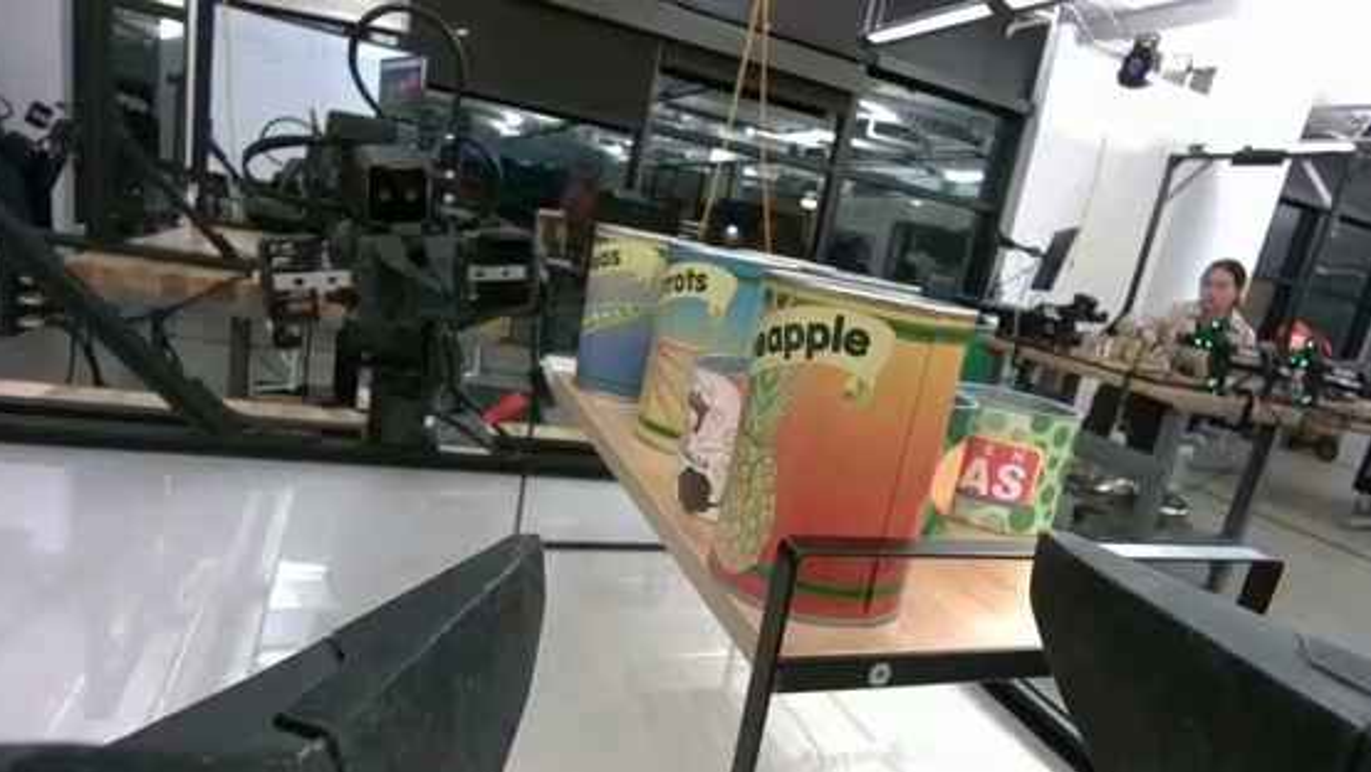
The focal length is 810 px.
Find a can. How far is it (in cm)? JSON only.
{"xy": [701, 478], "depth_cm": 34.0}
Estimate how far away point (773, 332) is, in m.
0.272
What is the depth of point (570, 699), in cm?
42.6
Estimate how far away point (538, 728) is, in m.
0.398
